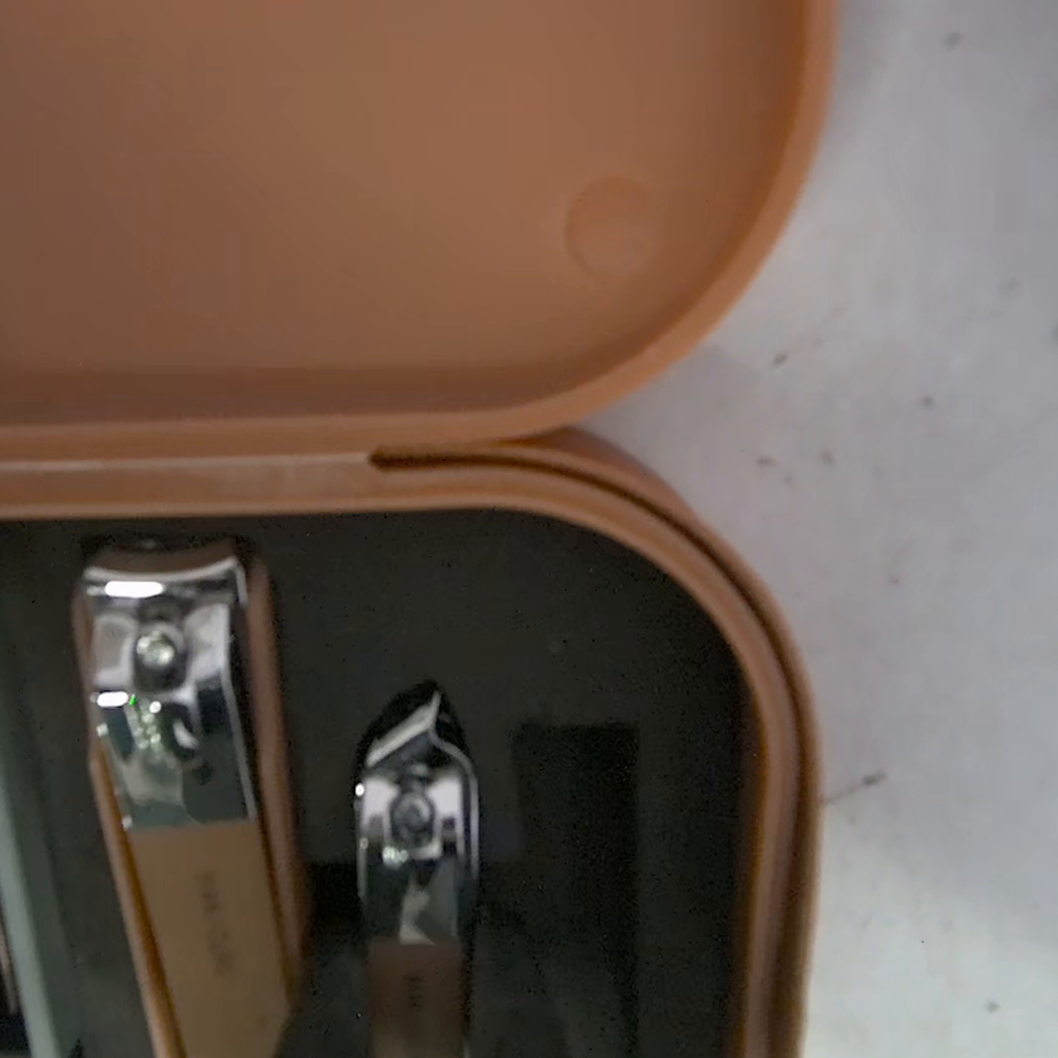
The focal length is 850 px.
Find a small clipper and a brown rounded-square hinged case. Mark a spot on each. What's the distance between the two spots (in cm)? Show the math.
Small clipper: at (414, 798), depth ≈ 8.4 cm
Brown rounded-square hinged case: at (188, 134), depth ≈ 7.6 cm
Gap across the image ≈ 6.2 cm
Depth gap = 8.4 − 7.6 = 0.8 cm
Total distance = √(gap across the image² + depth gap²) = √(6.2² + 0.8²) = 6.3 cm
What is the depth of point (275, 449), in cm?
7.2
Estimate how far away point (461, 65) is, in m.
0.073
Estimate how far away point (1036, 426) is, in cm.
8.4
